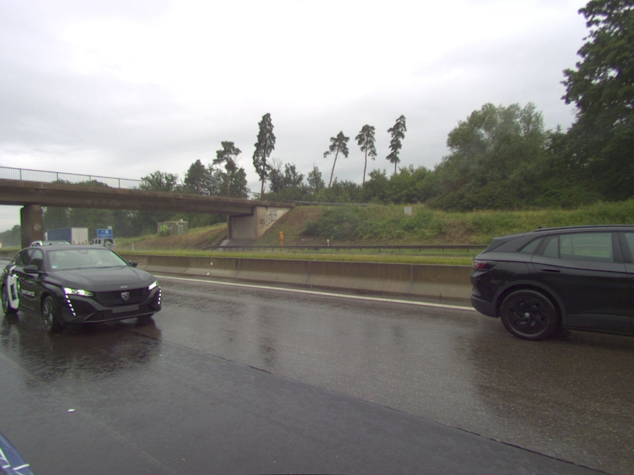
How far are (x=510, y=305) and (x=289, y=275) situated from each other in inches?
319

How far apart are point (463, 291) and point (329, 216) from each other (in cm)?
4129

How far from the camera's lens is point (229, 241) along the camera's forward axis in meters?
54.6

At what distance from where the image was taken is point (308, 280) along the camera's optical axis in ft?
41.1

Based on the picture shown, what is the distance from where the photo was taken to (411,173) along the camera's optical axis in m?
76.6

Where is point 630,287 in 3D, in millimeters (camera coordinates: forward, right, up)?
(5067, 3891, -603)

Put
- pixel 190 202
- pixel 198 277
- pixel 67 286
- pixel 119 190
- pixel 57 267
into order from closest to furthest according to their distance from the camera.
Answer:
1. pixel 67 286
2. pixel 57 267
3. pixel 198 277
4. pixel 119 190
5. pixel 190 202

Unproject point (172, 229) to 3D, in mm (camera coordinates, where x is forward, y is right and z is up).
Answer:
(72147, -26658, 1423)

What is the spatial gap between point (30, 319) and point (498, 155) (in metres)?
45.6

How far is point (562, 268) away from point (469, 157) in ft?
152

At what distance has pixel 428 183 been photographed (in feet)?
215

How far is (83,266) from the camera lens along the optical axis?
27.9 ft

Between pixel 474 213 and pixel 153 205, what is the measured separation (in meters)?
33.8

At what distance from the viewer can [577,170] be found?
139 feet

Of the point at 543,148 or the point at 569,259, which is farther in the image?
the point at 543,148

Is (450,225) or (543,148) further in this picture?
(543,148)

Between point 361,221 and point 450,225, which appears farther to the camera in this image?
point 361,221

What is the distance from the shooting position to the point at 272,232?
168ft

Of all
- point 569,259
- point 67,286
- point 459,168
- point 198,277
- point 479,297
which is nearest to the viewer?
point 569,259

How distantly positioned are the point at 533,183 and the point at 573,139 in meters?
5.58

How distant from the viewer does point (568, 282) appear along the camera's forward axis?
5.39 metres

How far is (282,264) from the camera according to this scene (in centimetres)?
1335

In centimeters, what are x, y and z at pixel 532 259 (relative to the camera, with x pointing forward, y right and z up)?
(583, 311, -30)
